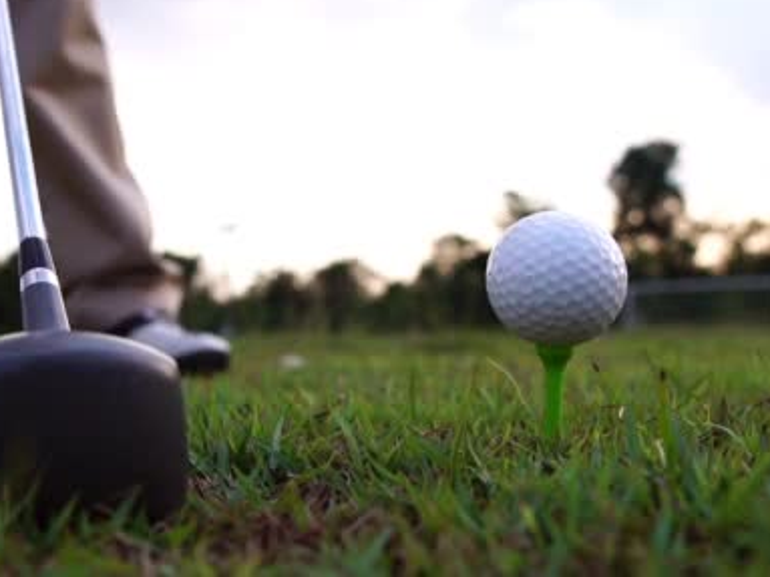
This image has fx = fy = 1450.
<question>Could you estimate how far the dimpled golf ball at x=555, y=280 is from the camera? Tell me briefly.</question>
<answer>The distance between the lens and the dimpled golf ball at x=555, y=280 is 48.6 cm.</answer>
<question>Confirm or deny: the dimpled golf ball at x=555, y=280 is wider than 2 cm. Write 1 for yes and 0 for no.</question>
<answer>1</answer>
